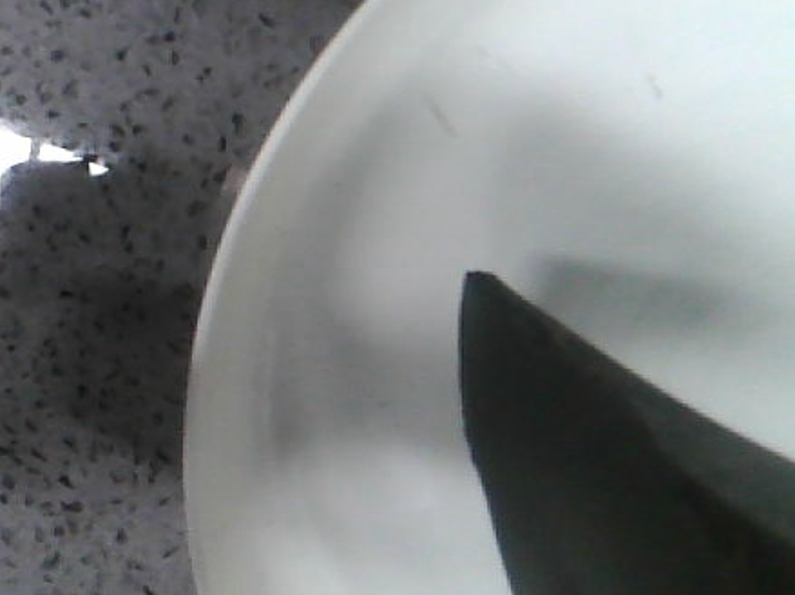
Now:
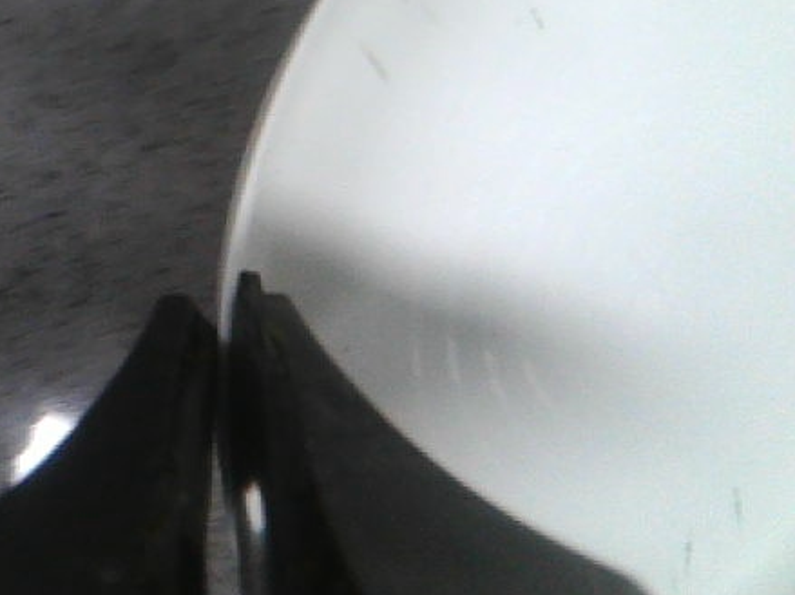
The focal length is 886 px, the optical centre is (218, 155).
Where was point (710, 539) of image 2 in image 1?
out of view
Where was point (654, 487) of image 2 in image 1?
out of view
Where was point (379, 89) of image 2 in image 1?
moved
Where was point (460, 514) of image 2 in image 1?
on the gripper
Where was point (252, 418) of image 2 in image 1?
on the gripper
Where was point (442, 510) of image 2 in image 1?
on the gripper
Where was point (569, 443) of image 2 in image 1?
out of view
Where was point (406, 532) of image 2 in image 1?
on the gripper
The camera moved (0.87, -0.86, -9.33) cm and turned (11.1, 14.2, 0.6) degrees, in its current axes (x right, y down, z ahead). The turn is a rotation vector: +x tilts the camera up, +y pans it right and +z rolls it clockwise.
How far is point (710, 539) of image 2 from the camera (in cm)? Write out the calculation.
Same point in image 1: out of view, so can't triangulate
Depth by eye: about 18.0 cm
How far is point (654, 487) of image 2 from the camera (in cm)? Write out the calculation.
Same point in image 1: out of view, so can't triangulate
Depth by eye: about 17.3 cm
